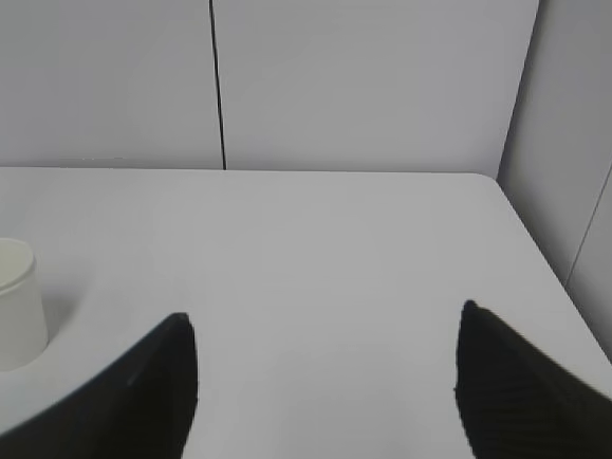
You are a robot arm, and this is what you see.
Operator: Which way, and how far, should the hand shift sideways to be centered on the cup at pixel (x=18, y=319)? No need to be exact. Don't use digits.
Robot: left by twenty-two centimetres
Operator: if the hand moves 40 centimetres straight ahead, does it still fall short of the cup at pixel (x=18, y=319)
Robot: no
